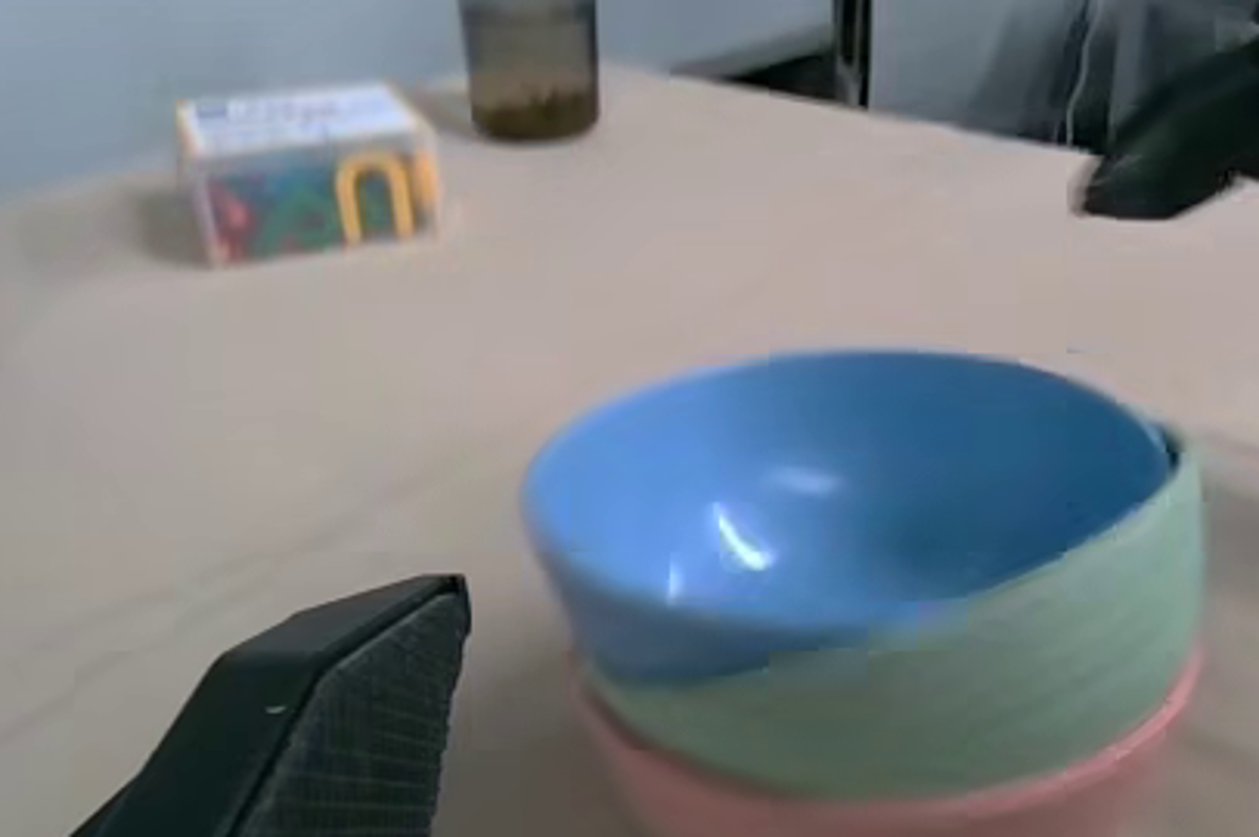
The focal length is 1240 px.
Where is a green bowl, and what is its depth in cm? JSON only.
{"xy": [1027, 680], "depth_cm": 19.8}
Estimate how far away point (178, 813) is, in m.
0.064
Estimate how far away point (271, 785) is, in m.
0.066
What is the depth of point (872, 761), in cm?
20.0
